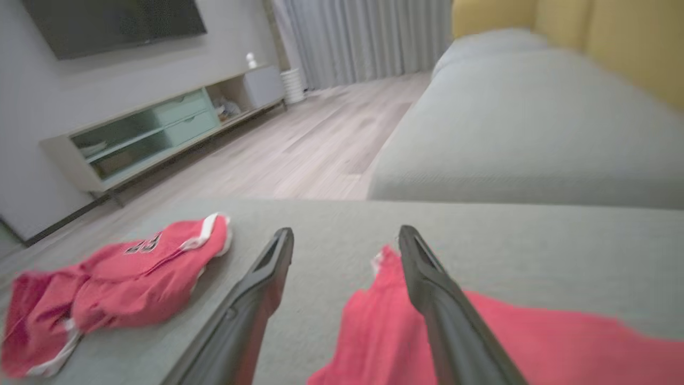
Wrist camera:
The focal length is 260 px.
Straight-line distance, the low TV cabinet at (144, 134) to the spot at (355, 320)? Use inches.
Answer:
The distance is about 88.3 inches.
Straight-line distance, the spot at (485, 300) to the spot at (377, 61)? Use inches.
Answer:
The distance is about 143.9 inches.
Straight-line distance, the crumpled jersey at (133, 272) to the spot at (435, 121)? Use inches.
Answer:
The distance is about 23.9 inches.
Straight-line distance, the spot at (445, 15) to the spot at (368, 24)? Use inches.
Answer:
The distance is about 33.8 inches.
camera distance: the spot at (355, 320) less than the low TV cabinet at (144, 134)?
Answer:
yes
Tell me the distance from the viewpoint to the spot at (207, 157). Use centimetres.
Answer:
212.8 centimetres from the camera.
